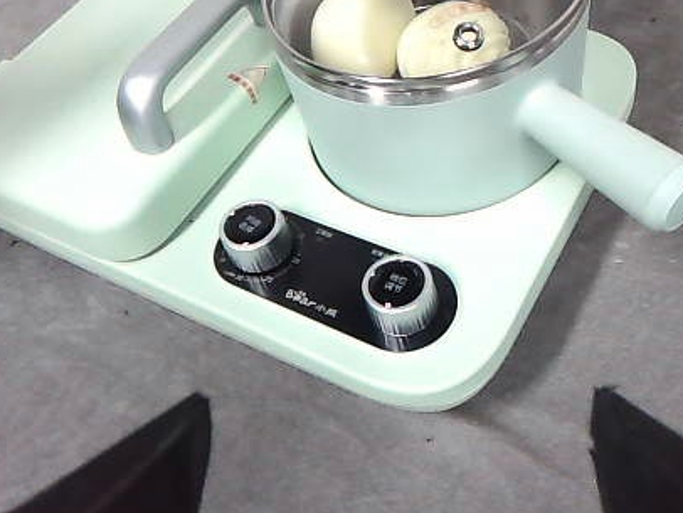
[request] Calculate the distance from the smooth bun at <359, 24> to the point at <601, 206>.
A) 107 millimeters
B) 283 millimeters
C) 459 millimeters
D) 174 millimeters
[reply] D
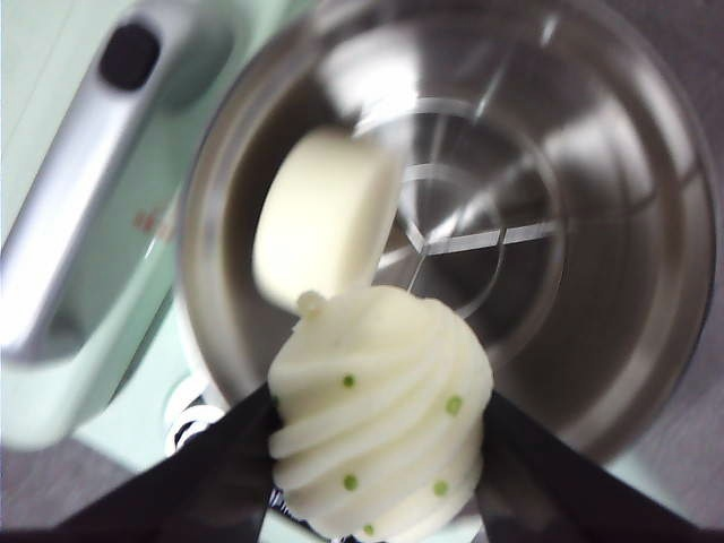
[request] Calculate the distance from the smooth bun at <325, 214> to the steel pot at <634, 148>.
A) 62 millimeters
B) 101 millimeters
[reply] B
